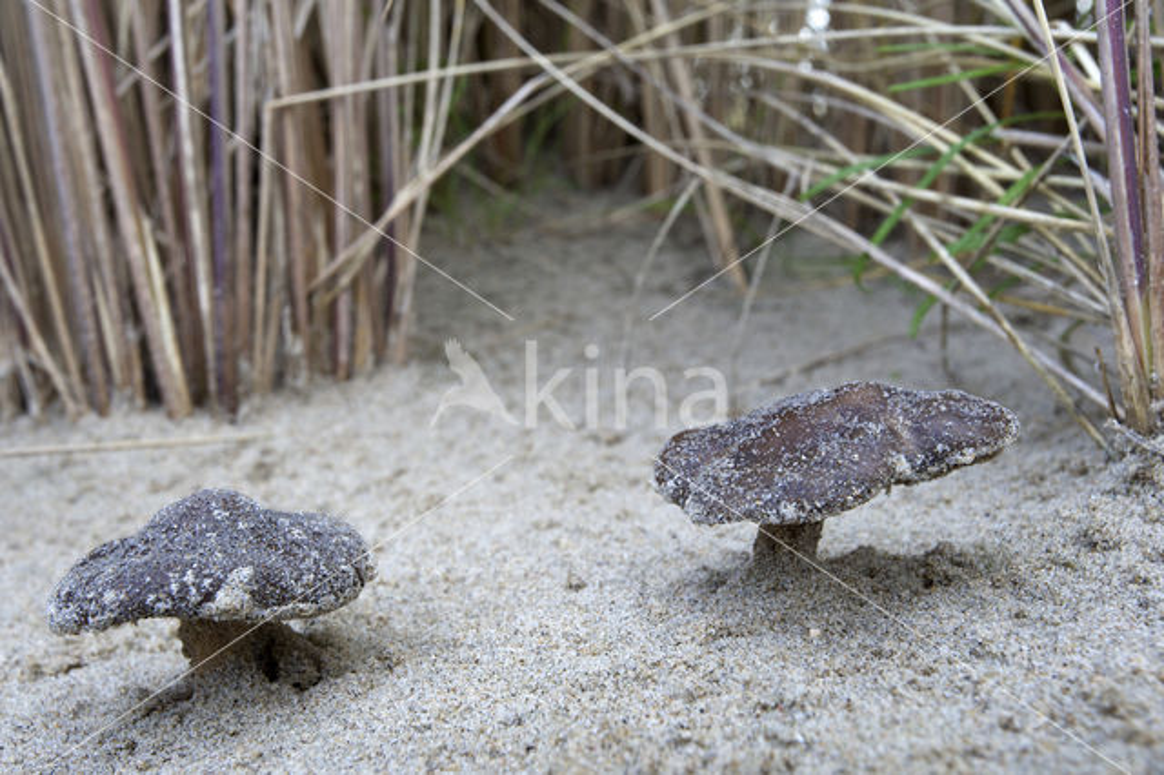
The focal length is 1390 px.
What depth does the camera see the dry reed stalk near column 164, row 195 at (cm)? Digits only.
31.3
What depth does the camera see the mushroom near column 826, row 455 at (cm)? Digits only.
20.3
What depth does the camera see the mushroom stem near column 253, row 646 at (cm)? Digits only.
21.9
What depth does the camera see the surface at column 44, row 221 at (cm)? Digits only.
31.8
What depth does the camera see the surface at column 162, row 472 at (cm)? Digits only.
30.5
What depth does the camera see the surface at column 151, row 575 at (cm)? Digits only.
20.1
